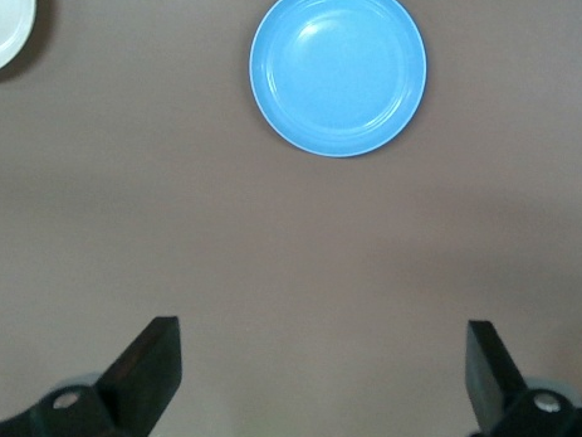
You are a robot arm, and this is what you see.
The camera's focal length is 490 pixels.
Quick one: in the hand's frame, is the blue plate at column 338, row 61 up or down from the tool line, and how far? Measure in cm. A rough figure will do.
Move 12 cm up.
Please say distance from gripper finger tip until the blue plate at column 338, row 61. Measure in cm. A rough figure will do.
The gap is 43 cm.
